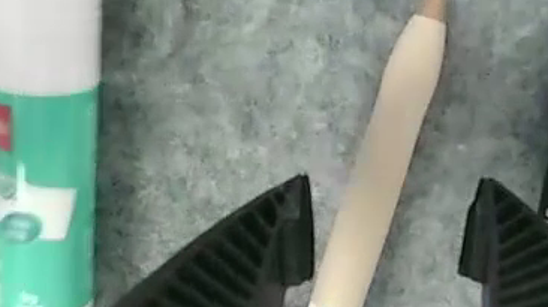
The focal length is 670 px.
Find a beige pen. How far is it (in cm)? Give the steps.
Position in the image: (409, 80)
Opposite edges: (337, 215), (387, 231)
Size in pixels = √((387 - 337)² + (231 - 215)²) = 52 px
Real size ≈ 1.2 cm
Depth = focal length × real size / size in pixels = 670 × 1.2 / 52 = 15.5 cm
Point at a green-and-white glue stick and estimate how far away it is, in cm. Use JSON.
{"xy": [44, 12], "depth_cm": 12.8}
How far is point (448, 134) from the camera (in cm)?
15.5
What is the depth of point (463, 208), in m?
0.160
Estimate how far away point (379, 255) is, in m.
0.153
